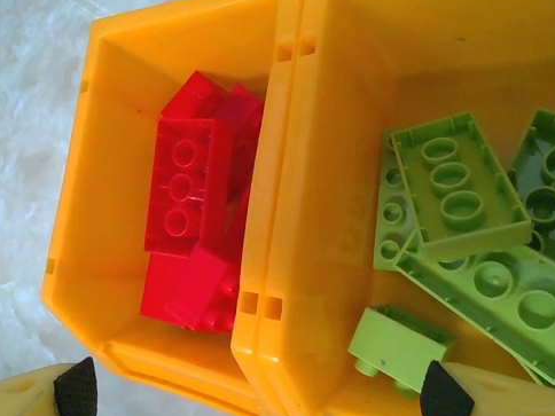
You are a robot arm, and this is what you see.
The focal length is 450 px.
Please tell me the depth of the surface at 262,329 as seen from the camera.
14.4 cm, roughly.
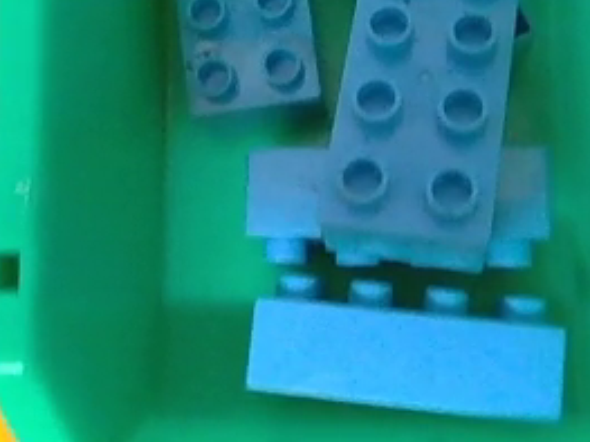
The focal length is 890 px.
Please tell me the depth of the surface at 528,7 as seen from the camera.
21.1 cm, roughly.
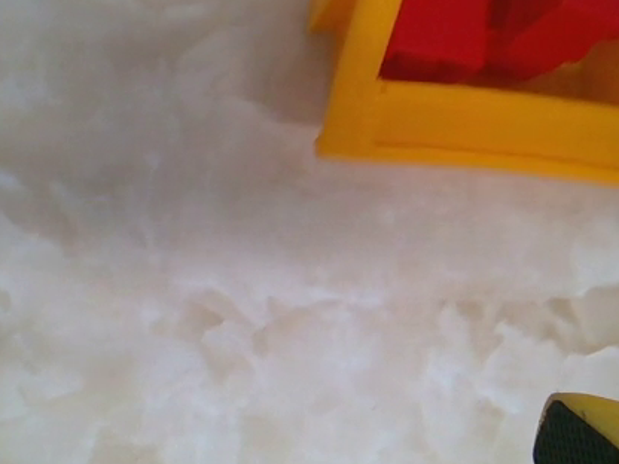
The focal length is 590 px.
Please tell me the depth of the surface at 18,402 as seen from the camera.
18.0 cm, roughly.
